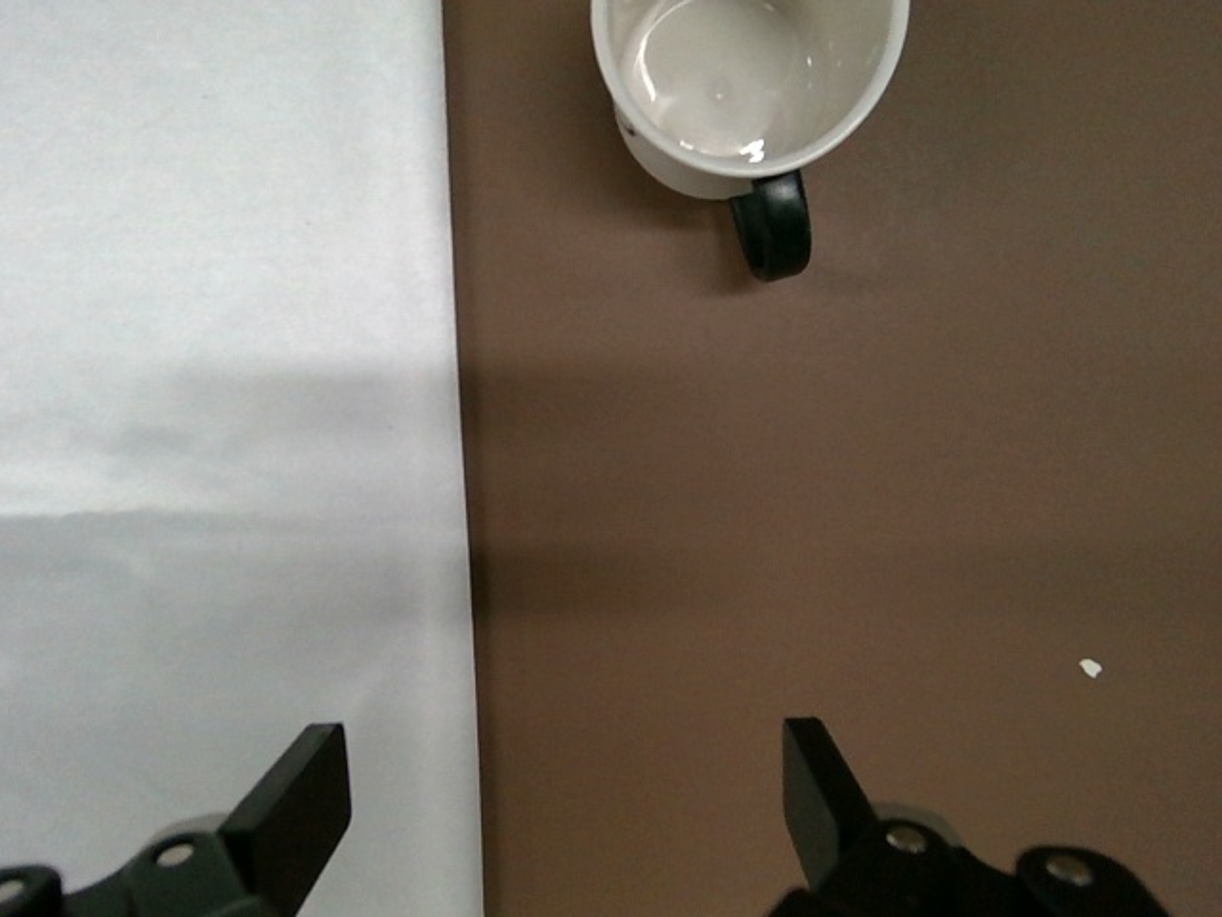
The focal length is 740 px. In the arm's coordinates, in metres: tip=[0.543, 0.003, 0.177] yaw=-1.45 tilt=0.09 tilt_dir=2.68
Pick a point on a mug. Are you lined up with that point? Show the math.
Mug: at (732, 90)
Where the gripper would land: (607, 515)
Offset right in the picture ≈ 0.053 m
Offset up in the picture ≈ 0.181 m
Picture right, in the arm's axes = (cos(yaw), sin(yaw)) = (cos(-1.45), sin(-1.45)) = (0.121, -0.993)
Picture up, in the arm's axes = (-sin(yaw), cos(yaw)) = (0.993, 0.121)
Move = offset right · picture right + offset up · picture up = 0.053 · (0.121, -0.993) + 0.181 · (0.993, 0.121) = (0.186, -0.031) m
New position = tip + move = (0.543, 0.003) + (0.186, -0.031) = (0.729, -0.028) m
Distance to move = √(0.186² + (-0.031)²) = 0.189 m
Lined up (within 0.02 m)? 0.189 ≥ 0.02, so no
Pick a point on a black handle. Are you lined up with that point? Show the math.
Black handle: at (770, 214)
Where the gripper would land: (607, 515)
Offset right in the picture ≈ 0.061 m
Offset up in the picture ≈ 0.125 m
Picture right, in the arm's axes = (cos(yaw), sin(yaw)) = (cos(-1.45), sin(-1.45)) = (0.121, -0.993)
Picture up, in the arm's axes = (-sin(yaw), cos(yaw)) = (0.993, 0.121)
Move = offset right · picture right + offset up · picture up = 0.061 · (0.121, -0.993) + 0.125 · (0.993, 0.121) = (0.132, -0.045) m
New position = tip + move = (0.543, 0.003) + (0.132, -0.045) = (0.675, -0.042) m
Distance to move = √(0.132² + (-0.045)²) = 0.139 m
Lined up (within 0.02 m)? 0.139 ≥ 0.02, so no
